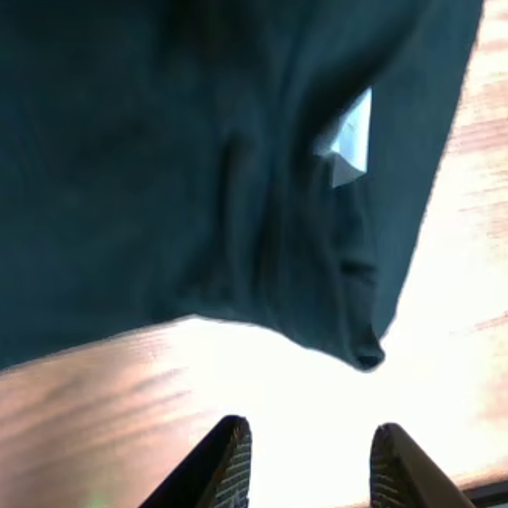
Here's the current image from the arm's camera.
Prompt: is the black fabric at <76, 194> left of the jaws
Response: yes

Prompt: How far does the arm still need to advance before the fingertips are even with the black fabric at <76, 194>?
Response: 111 mm

